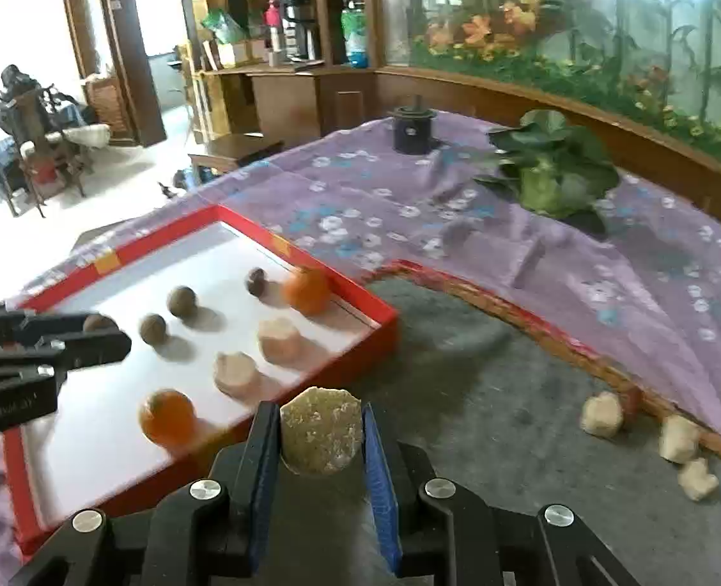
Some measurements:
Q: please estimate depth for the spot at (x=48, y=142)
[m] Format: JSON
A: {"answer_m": 2.06}
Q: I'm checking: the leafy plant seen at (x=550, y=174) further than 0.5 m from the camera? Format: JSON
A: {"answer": false}
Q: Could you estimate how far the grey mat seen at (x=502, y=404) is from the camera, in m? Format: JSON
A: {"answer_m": 0.23}
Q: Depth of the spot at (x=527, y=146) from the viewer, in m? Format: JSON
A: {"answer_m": 0.37}
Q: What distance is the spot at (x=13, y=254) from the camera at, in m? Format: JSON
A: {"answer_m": 1.86}
